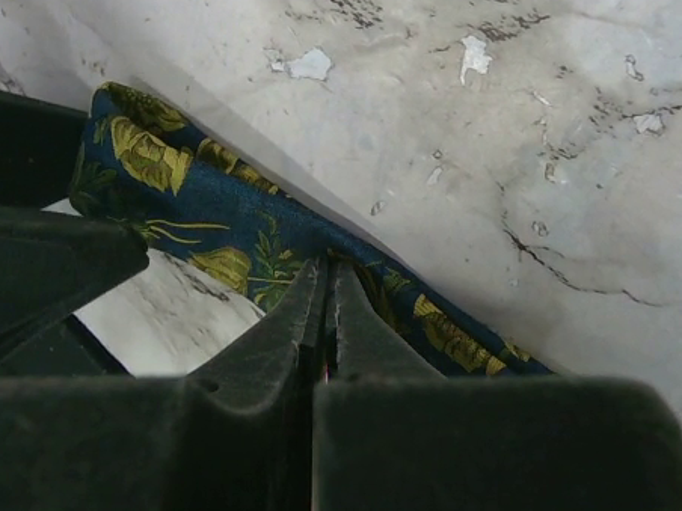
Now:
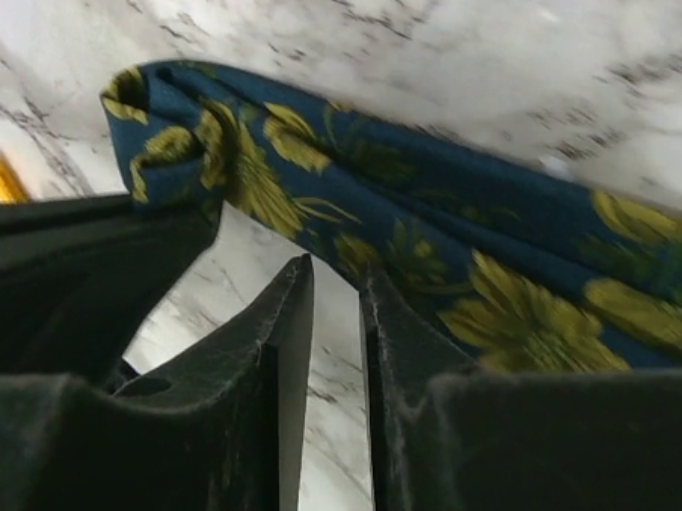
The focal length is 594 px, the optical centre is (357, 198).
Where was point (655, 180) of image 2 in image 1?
[570, 67]
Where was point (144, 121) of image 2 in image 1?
moved
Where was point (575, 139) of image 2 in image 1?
[500, 20]
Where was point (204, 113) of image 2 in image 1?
moved
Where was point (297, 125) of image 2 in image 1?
moved
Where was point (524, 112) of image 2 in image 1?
out of view
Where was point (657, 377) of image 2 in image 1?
on the gripper
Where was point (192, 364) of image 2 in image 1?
on the gripper
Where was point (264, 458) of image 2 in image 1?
on the gripper
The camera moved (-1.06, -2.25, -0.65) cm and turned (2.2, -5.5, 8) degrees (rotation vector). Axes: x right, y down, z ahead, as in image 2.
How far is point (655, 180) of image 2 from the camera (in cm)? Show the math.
Same point in image 1: (570, 67)
Lens distortion: small
Corrected for the turn = (570, 67) rotated by (-2.2, 5.5, -8) degrees = (615, 53)
Parallax in y = 53 − 180 = -127 px
Pixels from centre = 53 − 198 = -145 px
Depth = (focal length × move down − pixels from centre × move ahead) ÷ parallax = (594 × (-2.25) − (-145) × (-0.65)) ÷ (-127) = (-1336.5 − 94.25) ÷ (-127) = -1430.75 ÷ (-127) = 11.3 cm
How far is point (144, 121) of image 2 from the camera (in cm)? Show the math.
Same point in image 1: it moved, so can't triangulate
Depth ≈ 16.1 cm
